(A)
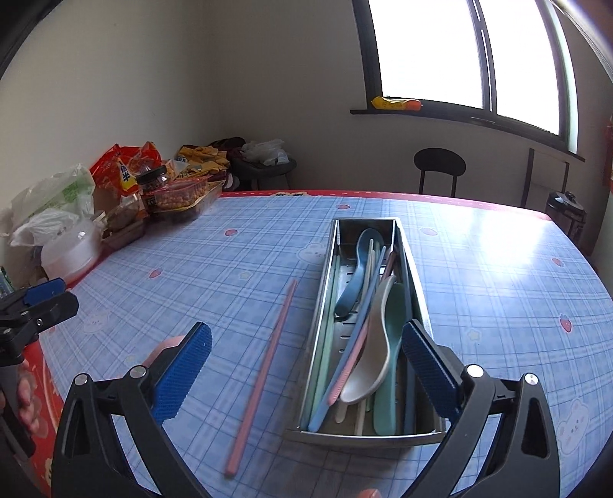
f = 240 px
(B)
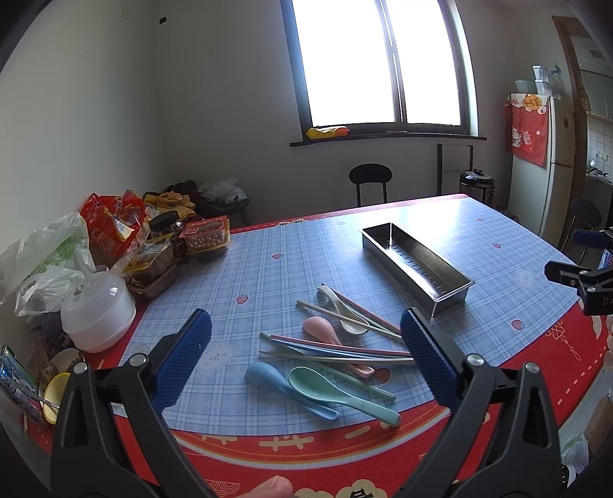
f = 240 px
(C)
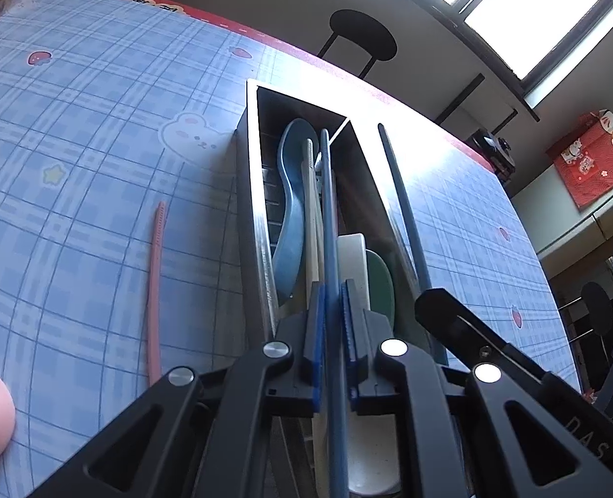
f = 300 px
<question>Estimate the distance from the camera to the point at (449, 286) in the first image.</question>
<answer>245 mm</answer>
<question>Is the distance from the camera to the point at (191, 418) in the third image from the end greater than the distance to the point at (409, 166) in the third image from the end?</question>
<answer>no</answer>
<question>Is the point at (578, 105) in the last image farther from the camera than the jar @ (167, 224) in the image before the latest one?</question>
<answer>yes</answer>
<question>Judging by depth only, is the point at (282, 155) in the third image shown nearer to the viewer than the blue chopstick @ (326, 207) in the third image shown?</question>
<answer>no</answer>
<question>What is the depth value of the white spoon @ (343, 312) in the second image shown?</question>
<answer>360 mm</answer>
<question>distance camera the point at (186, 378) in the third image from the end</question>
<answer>77 mm</answer>
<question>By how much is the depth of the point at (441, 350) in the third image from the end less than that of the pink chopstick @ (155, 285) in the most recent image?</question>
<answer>57 mm</answer>
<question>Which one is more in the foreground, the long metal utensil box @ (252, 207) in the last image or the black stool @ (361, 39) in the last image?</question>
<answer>the long metal utensil box</answer>
